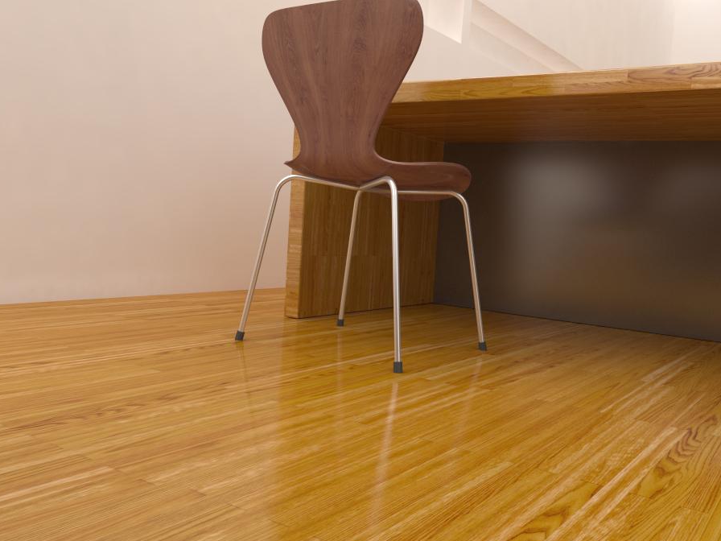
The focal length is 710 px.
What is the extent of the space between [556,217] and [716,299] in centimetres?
52

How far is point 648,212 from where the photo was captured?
207 cm

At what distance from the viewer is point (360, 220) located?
2.10m

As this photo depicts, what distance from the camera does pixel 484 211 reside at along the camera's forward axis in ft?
7.79

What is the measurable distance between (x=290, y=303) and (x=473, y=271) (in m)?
0.56

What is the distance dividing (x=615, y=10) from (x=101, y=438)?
5804mm

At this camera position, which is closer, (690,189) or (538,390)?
(538,390)

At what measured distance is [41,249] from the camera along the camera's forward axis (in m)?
1.93

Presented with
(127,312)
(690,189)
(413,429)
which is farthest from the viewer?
(690,189)

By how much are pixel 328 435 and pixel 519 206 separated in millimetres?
1558

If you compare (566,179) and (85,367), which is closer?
(85,367)

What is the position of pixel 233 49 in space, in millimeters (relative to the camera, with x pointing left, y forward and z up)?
(424, 2416, 740)

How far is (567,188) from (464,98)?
740 mm

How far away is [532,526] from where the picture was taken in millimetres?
661

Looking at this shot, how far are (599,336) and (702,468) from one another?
43.2 inches

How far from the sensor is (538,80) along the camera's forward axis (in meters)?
1.51

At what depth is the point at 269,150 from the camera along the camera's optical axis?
2598 mm

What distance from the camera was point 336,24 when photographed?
4.50ft

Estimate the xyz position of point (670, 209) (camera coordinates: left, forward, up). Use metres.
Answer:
(-0.89, 2.03, 0.17)

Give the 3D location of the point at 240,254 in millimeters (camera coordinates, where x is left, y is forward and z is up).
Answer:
(423, 2526, 55)

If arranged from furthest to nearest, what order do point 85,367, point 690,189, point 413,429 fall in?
point 690,189 > point 85,367 > point 413,429

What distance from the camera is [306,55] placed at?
1.43 m
